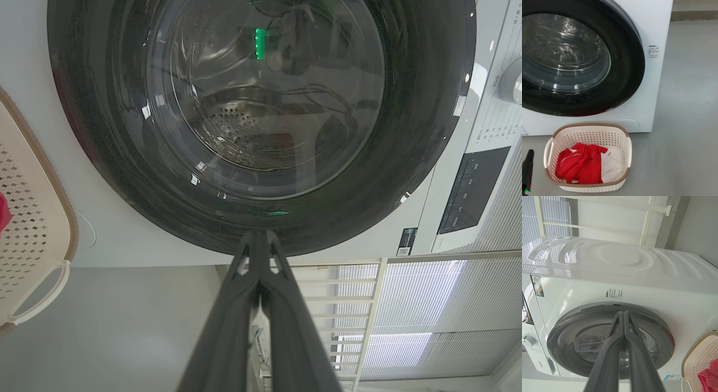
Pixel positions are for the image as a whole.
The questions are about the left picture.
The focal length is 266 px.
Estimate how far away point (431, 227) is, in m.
0.466
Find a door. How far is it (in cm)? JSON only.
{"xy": [398, 136], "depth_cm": 34.7}
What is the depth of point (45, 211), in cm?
42.0
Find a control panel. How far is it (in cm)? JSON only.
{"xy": [471, 189], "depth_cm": 42.6}
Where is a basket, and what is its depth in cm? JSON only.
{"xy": [54, 209], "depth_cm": 42.1}
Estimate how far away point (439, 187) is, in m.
0.424
